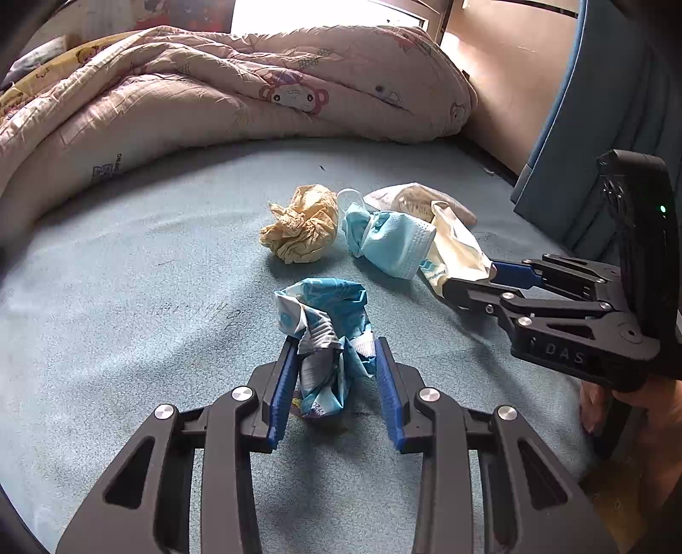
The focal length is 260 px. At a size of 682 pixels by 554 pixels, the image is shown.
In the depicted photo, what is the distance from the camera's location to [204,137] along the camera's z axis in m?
0.286

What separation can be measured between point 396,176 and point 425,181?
0.045 meters

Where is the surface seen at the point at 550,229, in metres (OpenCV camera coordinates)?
(0.358, -0.092, 0.328)

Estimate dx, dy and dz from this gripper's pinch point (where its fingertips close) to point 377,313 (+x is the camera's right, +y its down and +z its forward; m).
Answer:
(0.025, -0.016, 0.035)

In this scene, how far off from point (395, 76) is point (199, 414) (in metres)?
0.485

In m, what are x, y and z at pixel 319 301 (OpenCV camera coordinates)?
(-0.008, 0.008, 0.116)

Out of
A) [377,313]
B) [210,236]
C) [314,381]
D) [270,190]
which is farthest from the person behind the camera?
[270,190]

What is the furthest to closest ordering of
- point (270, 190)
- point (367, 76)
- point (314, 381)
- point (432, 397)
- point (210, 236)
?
1. point (367, 76)
2. point (270, 190)
3. point (210, 236)
4. point (314, 381)
5. point (432, 397)

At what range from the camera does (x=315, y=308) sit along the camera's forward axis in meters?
0.115

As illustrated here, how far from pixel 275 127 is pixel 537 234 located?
1.434 feet

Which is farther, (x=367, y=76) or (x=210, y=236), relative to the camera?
(x=367, y=76)

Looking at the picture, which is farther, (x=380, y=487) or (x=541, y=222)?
(x=541, y=222)

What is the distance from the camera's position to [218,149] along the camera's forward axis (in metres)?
0.314

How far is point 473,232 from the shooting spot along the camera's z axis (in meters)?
0.265

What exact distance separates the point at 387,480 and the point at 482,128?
714 mm

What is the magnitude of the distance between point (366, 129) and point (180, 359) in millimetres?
434

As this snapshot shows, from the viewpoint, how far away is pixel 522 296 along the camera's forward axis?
4.77 inches

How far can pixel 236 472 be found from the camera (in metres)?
0.047

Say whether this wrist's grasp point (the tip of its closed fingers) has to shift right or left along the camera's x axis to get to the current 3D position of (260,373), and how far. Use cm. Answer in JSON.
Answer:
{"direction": "left", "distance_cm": 2.8}

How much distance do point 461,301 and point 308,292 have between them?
0.341ft

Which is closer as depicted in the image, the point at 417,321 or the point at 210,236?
the point at 417,321

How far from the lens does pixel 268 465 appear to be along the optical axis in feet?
0.309

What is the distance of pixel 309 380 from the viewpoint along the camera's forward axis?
0.101 m

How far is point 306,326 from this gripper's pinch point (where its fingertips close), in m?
0.035

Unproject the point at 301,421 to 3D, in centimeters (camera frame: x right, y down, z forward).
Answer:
(-1.7, 6.5, 11.3)

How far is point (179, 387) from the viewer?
0.359ft

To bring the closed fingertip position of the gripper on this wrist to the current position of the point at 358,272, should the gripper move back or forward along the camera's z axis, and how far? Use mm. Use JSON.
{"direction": "forward", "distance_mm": 58}
